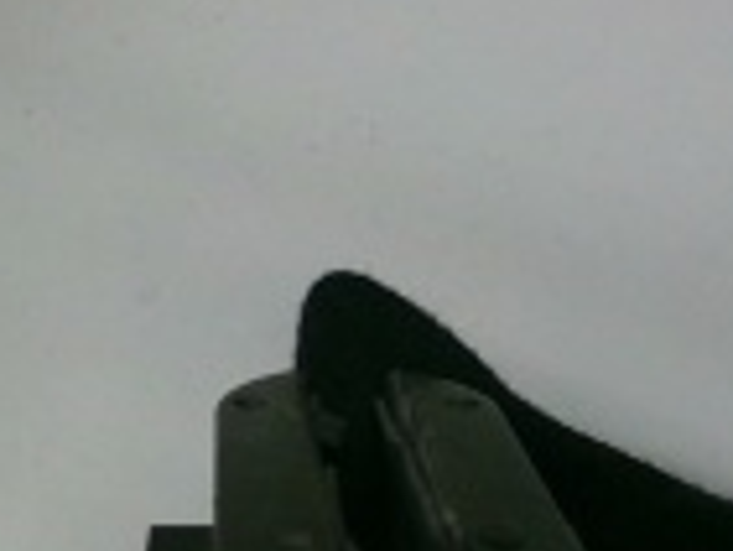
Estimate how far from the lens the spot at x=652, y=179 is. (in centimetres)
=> Approximately 18.8cm.
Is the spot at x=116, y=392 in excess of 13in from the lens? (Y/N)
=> N.
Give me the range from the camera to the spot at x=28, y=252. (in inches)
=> Approximately 7.5in.
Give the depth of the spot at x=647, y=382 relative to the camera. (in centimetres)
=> Approximately 16.9cm.
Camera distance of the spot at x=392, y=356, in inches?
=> Approximately 6.7in.
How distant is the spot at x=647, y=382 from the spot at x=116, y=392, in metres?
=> Approximately 0.080m.
